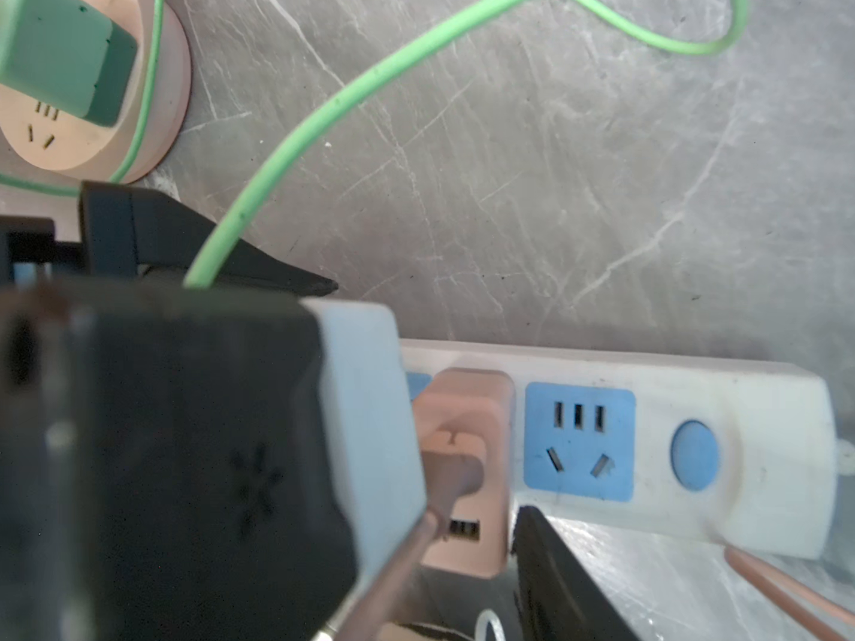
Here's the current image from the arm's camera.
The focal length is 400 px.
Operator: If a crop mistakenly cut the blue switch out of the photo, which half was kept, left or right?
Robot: Left
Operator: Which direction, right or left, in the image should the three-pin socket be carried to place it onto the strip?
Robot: Right
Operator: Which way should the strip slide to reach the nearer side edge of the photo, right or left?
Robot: Right
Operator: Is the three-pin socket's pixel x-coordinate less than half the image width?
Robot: No
